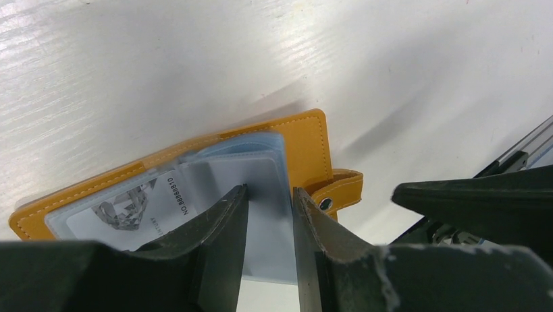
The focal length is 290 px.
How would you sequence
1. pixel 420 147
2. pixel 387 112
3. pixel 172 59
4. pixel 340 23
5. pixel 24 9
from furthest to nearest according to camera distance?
1. pixel 420 147
2. pixel 387 112
3. pixel 340 23
4. pixel 172 59
5. pixel 24 9

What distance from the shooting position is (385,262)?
32 mm

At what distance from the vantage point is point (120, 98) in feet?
0.44

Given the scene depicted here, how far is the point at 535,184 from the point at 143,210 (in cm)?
18.0

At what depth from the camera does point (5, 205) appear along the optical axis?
5.00 inches

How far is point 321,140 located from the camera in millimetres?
168

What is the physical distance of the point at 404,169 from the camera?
26.8 cm

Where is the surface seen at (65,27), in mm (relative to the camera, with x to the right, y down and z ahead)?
(-84, -51, 116)

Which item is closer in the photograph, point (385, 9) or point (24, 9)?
point (24, 9)

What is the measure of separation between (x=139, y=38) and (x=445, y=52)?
0.23 meters

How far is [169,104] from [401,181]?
0.22 meters

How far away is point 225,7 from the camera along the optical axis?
0.14m

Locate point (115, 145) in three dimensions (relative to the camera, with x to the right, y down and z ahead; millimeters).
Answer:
(-77, -5, 140)

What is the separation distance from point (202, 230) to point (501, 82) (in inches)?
13.75

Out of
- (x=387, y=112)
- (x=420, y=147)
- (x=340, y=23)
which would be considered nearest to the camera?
(x=340, y=23)

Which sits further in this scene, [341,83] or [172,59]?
[341,83]

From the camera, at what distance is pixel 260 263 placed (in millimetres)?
173

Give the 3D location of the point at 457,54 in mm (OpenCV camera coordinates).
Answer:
(156, -87, 249)

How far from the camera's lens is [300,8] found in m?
0.16

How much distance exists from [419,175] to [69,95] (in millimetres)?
282

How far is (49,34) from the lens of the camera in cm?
11.5

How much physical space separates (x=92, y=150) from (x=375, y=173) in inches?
8.01

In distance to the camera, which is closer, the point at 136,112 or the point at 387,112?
the point at 136,112
